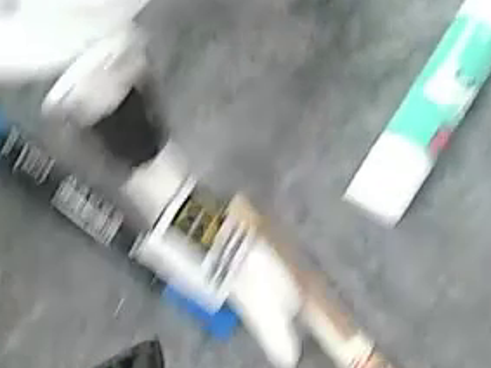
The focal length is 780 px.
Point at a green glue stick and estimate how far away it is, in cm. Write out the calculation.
Position in the image: (382, 190)
Edges: (415, 83), (464, 113)
Apparent size = sqrt((464 - 415)^2 + (113 - 83)^2) = 57 px
True size: about 1.9 cm
Depth = focal length * true size / apparent size = 780 * 1.9 / 57 = 26.0 cm
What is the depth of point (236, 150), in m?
0.271
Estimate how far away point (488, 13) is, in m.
0.268
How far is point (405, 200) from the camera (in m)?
0.262
